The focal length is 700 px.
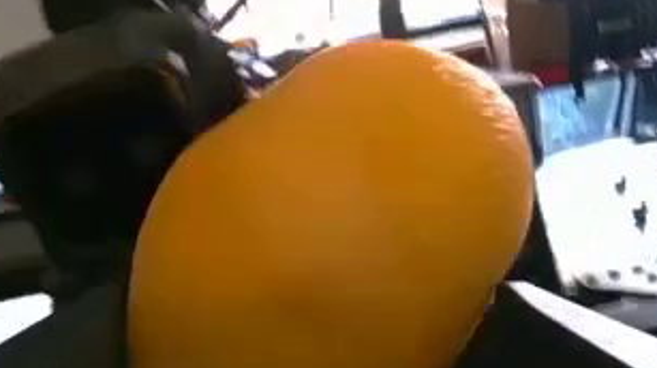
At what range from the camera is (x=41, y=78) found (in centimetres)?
15.8

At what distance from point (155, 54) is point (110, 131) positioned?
0.021 meters

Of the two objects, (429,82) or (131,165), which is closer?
(429,82)

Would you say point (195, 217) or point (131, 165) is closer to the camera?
point (195, 217)

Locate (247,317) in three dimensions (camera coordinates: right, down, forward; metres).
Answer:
(-0.011, 0.019, 0.096)

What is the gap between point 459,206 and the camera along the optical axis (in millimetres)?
100

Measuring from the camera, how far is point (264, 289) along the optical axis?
0.313 feet

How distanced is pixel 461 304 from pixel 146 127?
91 mm

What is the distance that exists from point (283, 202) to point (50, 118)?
0.259 feet

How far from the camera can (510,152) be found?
0.106 metres

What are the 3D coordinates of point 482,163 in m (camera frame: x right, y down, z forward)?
(0.022, -0.003, 0.103)

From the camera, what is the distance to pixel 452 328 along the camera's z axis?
10.2cm

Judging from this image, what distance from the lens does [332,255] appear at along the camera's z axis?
9.6 cm

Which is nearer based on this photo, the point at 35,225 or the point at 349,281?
the point at 349,281

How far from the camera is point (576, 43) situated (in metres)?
2.187

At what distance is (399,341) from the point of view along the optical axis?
98 mm

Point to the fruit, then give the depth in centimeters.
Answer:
[332, 255], 9.6 centimeters
